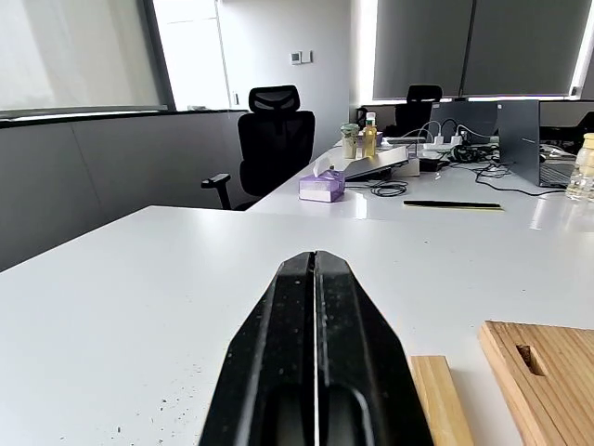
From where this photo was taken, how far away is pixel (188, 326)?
33.3 cm
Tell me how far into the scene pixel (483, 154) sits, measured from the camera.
112.2 cm
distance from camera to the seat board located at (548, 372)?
23.5 cm
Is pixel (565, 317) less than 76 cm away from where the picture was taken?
yes
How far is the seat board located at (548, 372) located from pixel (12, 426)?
45.2 cm
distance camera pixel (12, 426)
22.7 cm
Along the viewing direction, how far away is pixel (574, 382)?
22.5 cm
